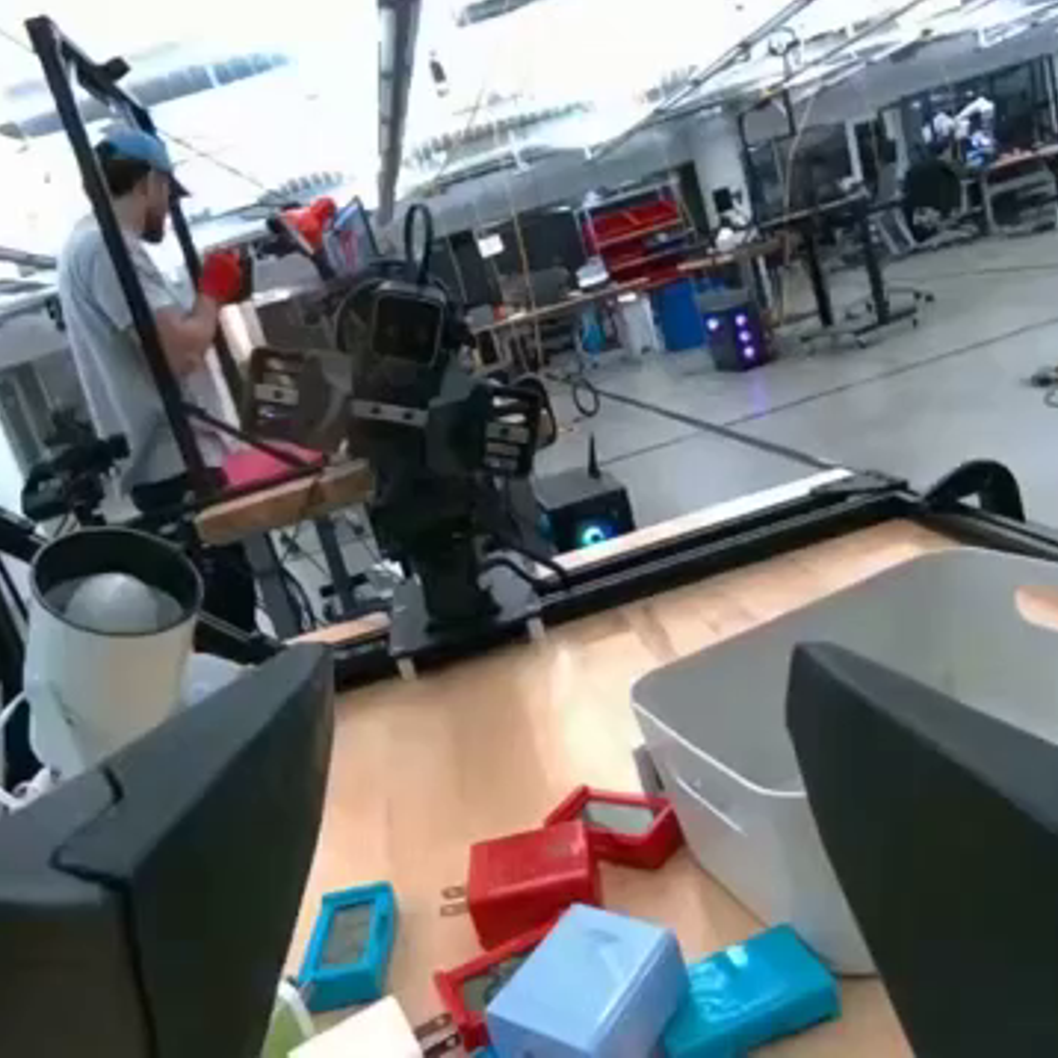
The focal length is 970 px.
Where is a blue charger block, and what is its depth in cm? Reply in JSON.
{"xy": [589, 1000], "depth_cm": 30.8}
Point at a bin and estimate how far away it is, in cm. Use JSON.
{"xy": [970, 595], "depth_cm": 46.8}
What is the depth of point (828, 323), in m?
5.871
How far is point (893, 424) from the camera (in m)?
4.191
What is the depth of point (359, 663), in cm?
77.3
